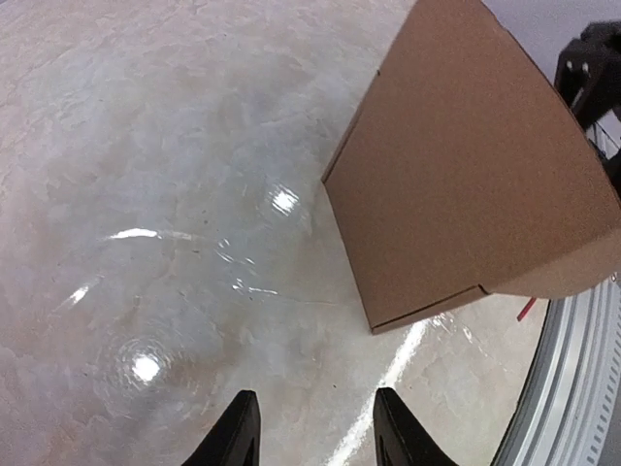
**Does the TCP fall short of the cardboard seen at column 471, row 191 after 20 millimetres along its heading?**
Yep

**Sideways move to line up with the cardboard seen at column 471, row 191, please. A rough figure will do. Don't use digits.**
Fifty-four millimetres to the right

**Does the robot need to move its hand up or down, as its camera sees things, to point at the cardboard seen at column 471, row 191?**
Up

